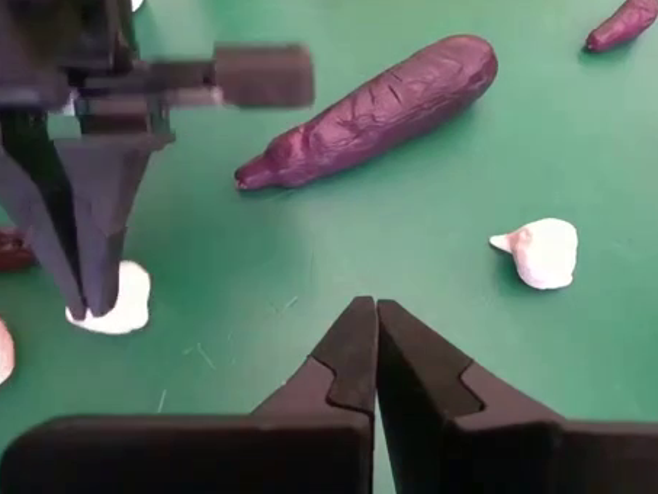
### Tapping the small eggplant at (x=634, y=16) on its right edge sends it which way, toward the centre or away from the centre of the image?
toward the centre

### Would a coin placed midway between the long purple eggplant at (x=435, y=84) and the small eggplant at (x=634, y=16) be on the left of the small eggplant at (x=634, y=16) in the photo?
yes

